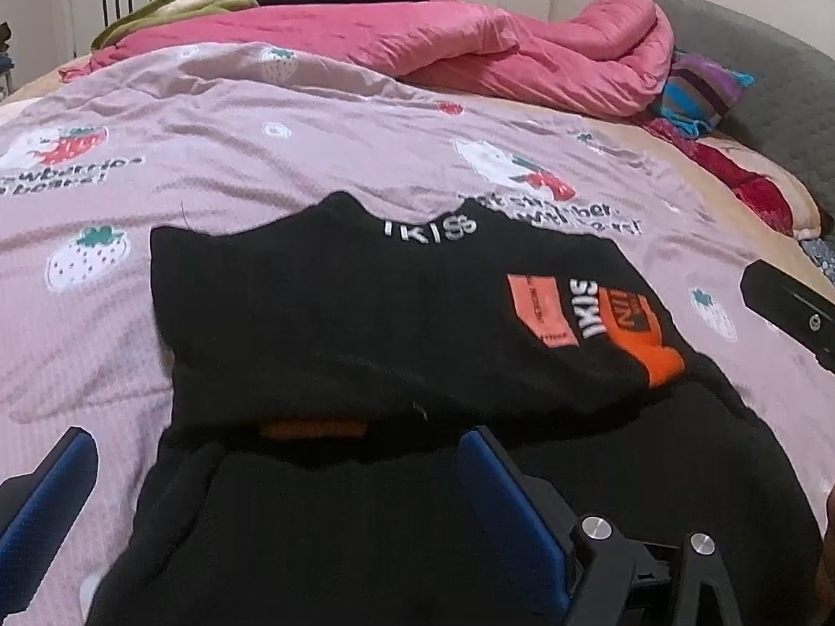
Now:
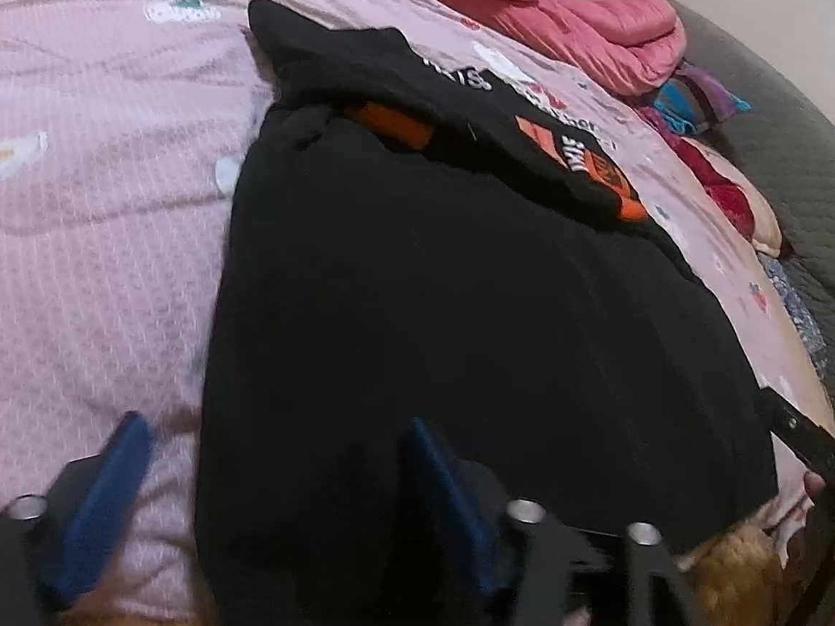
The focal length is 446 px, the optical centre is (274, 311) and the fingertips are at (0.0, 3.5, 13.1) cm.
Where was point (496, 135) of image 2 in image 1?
[461, 389]
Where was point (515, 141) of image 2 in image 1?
[496, 362]
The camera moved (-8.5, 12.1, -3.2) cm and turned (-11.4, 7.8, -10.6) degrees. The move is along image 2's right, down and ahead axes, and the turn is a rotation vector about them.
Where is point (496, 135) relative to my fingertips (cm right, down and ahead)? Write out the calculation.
In image 1: (461, 389)
Lens distortion: too large to triangulate
Estimated depth ≈ 24.3 cm
Right of the camera ≈ 14.2 cm
Down from the camera ≈ -11.3 cm
Offset = (right, down, depth) - fingertips = (14.2, -11.3, 24.3) - (0.0, 3.5, 13.1) = (14.2, -14.8, 11.2) cm
Between the fingers? no
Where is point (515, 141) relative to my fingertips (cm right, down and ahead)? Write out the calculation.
In image 1: (496, 362)
Lens distortion: too large to triangulate
Estimated depth ≈ 25.7 cm
Right of the camera ≈ 16.5 cm
Down from the camera ≈ -11.7 cm
Offset = (right, down, depth) - fingertips = (16.5, -11.7, 25.7) - (0.0, 3.5, 13.1) = (16.5, -15.2, 12.6) cm
Between the fingers? no
